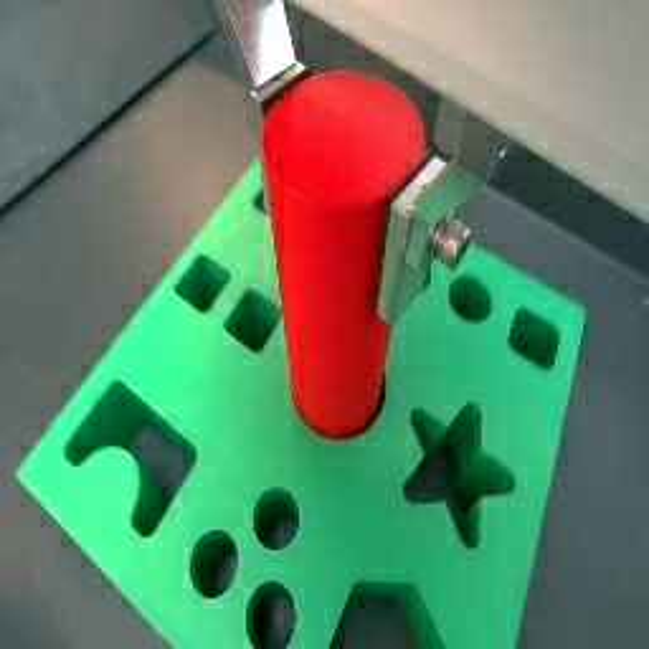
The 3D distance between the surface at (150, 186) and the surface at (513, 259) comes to 312 millimetres.
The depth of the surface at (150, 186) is 350 millimetres.
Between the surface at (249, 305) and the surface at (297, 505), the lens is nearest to the surface at (297, 505).
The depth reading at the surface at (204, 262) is 256 millimetres.
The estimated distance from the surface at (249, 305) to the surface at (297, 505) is 101 millimetres.
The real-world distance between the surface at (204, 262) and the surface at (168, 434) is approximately 84 millimetres.
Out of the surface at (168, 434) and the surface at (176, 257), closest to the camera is the surface at (168, 434).
